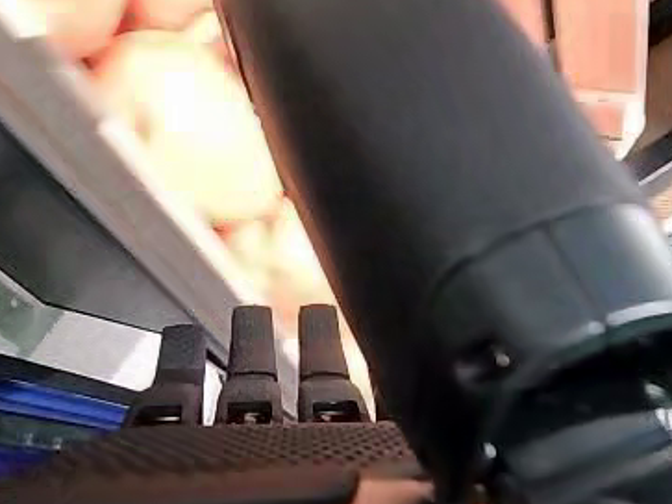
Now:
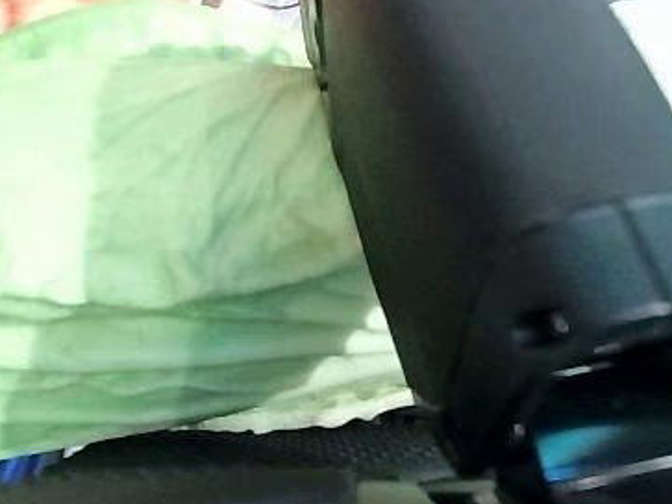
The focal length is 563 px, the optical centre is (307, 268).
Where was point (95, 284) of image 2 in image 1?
out of view
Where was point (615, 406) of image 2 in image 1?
on the gripper
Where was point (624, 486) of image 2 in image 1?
on the gripper
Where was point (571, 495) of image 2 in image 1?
on the gripper
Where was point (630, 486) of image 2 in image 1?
on the gripper
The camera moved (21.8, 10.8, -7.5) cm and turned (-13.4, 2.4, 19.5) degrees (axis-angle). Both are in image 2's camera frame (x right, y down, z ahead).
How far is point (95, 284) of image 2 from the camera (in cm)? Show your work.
Same point in image 1: out of view, so can't triangulate
Depth by eye ≈ 9.8 cm
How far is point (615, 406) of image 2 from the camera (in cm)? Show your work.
Same point in image 1: it moves with the camera, so can't triangulate
Depth by eye ≈ 5.8 cm
